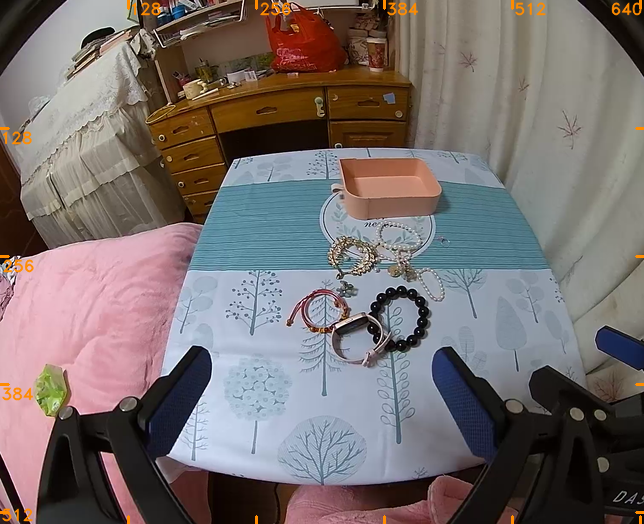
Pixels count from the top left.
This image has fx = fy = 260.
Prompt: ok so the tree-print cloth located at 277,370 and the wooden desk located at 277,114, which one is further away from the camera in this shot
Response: The wooden desk is further.

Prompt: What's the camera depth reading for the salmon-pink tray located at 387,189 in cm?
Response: Close to 49.5 centimeters.

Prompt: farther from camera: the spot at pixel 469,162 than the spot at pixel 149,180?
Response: no

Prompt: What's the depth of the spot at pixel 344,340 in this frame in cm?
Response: 32.3 centimeters, roughly.

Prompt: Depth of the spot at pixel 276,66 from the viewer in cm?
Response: Depth: 97.5 centimeters.

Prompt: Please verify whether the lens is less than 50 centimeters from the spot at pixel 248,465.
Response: yes

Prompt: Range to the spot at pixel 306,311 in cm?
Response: Estimated at 35.2 centimeters.

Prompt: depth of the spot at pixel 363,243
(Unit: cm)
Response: 40.9 centimeters from the camera.

